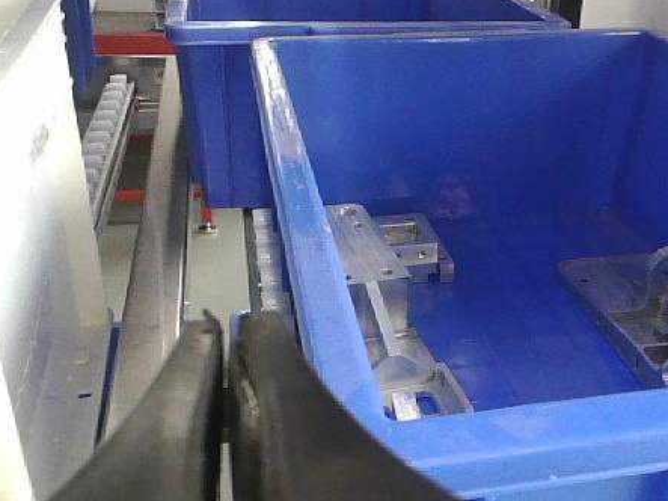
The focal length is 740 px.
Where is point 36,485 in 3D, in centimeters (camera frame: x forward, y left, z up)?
(37.9, 14.7, -11.7)

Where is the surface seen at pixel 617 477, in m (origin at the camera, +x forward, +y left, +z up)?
(0.209, -0.081, -0.065)

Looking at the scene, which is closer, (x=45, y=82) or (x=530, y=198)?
(x=45, y=82)

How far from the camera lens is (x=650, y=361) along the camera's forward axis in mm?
453

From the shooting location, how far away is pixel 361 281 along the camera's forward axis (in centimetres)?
47.1

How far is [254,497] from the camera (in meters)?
0.075

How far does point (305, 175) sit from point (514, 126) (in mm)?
331

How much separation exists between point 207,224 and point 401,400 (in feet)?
1.154

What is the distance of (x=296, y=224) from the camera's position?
29.2cm

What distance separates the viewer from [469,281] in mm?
565

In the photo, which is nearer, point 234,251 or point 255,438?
point 255,438

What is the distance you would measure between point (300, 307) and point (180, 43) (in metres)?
0.402

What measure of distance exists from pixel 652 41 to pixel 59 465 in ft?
1.747

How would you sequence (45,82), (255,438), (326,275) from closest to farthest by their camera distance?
(255,438) < (326,275) < (45,82)

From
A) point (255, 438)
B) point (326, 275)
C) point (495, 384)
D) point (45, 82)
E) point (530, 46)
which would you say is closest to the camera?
point (255, 438)

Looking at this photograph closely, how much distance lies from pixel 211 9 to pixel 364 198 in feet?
1.523

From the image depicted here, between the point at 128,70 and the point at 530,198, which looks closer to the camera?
the point at 530,198

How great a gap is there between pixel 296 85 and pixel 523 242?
0.754 feet

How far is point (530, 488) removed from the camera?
7.64 inches

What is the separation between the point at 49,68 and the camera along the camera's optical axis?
370 mm

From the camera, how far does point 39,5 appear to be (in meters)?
0.387

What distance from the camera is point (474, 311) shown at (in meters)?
0.524

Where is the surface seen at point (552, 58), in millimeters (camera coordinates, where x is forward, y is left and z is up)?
(598, -177, 156)
